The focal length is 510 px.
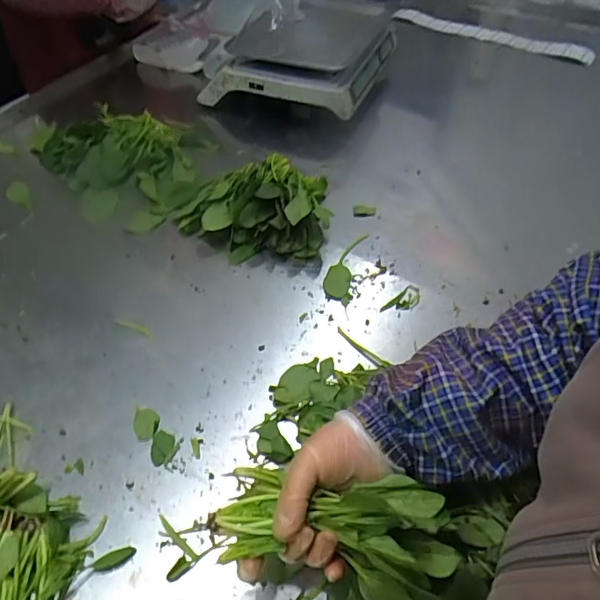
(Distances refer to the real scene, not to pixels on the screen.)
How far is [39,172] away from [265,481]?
0.696 meters

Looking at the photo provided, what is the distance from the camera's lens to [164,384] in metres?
0.562

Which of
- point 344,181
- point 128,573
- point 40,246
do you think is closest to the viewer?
point 128,573

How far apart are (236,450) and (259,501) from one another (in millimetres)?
144

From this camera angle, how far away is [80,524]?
466 millimetres

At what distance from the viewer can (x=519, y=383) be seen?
0.385 m

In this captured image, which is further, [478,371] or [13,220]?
[13,220]

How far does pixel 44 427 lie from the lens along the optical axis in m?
0.535

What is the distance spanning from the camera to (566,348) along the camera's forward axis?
0.374 m

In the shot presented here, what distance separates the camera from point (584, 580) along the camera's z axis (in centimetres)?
20.9

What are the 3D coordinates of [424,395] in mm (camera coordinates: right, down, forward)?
(96, 74, 393)

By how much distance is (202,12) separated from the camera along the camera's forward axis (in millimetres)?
1080

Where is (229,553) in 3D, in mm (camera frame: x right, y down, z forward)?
(-50, 180, 361)

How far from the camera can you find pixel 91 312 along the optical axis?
2.118 ft

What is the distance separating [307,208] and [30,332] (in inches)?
14.84

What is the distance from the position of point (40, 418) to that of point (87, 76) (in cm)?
85.3

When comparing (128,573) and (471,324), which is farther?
(471,324)

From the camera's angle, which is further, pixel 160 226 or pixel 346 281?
pixel 160 226

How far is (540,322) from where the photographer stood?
1.285ft

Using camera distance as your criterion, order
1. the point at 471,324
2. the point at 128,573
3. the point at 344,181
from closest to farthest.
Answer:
the point at 128,573 < the point at 471,324 < the point at 344,181

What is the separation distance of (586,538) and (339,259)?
50.6cm

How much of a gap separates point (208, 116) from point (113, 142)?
240 millimetres

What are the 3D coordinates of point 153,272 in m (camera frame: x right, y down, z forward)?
(-0.200, -0.038, 0.694)
